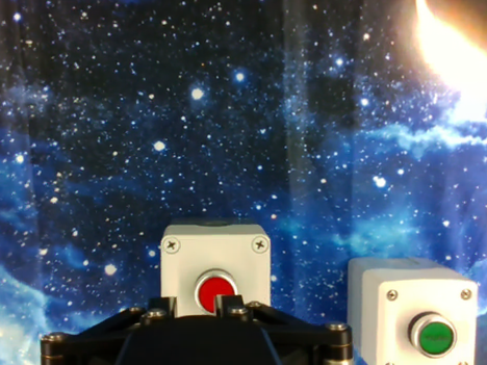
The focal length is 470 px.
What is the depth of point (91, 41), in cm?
39.0
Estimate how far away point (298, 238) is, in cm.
40.2
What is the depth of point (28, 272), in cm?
40.5
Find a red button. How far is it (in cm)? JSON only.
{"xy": [214, 287], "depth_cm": 30.9}
